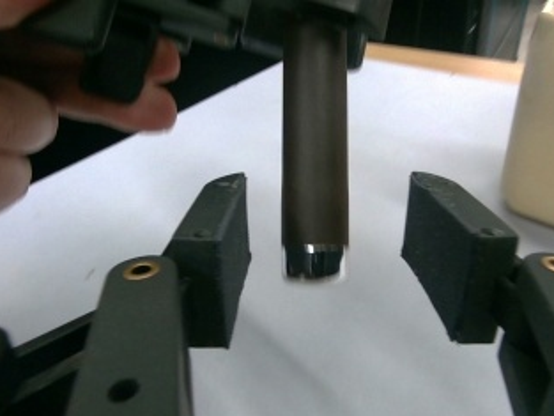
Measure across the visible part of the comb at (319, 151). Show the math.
True size ≈ 1.9 cm
Edges: (282, 151), (347, 151)
Size in the image = 347 − 282 = 65 px
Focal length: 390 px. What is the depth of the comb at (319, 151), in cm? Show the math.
Depth = focal length × true size ÷ size in the image = 390 × 1.9 ÷ 65 = 11.4 cm
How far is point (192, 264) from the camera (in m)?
0.076
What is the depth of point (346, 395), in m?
0.160
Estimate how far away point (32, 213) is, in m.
0.297
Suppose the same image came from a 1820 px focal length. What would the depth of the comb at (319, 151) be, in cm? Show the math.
Depth = focal length × true size ÷ size in the image = 1820 × 1.9 ÷ 65 = 53.2 cm
